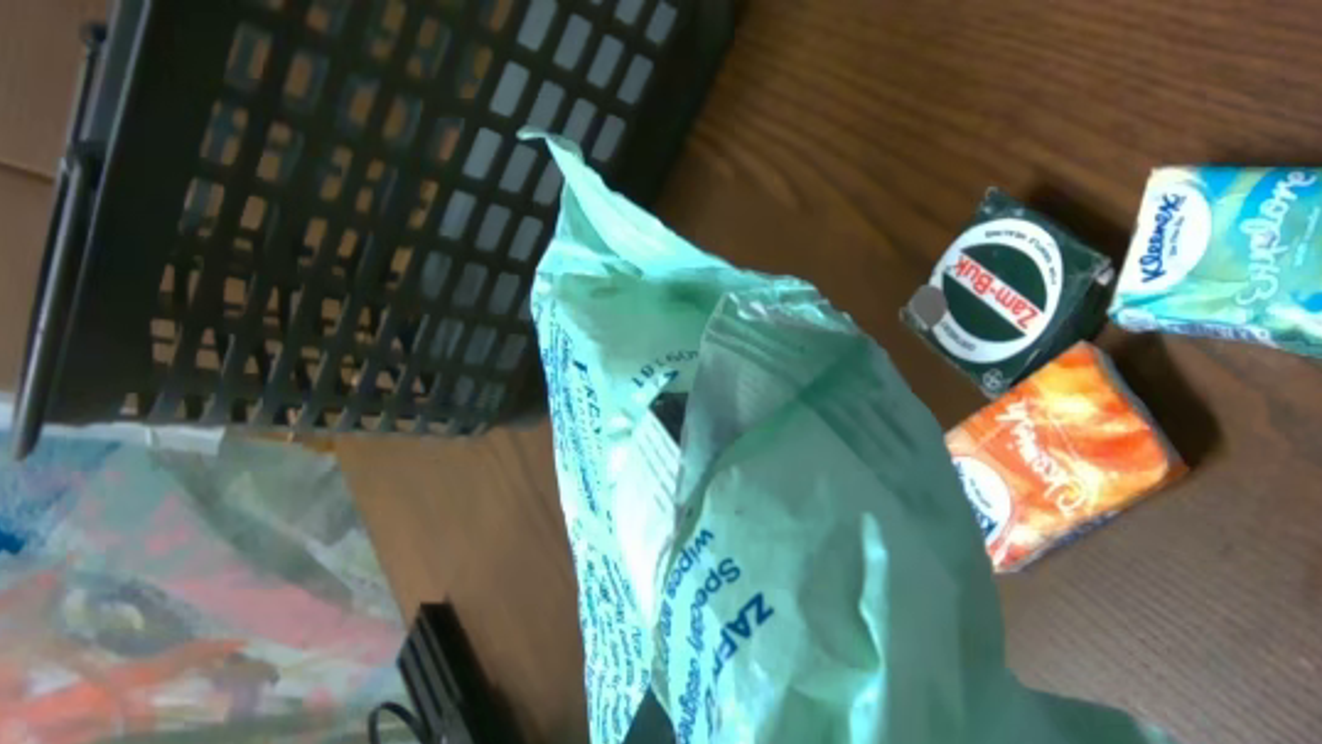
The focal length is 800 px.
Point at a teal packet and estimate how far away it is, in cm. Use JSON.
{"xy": [1278, 249], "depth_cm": 22.8}
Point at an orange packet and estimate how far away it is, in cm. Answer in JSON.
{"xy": [1065, 453], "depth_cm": 26.6}
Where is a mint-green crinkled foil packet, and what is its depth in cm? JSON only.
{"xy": [792, 610], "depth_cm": 6.2}
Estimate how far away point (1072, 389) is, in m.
0.266
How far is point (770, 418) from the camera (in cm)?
7.1
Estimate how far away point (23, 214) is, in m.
0.645
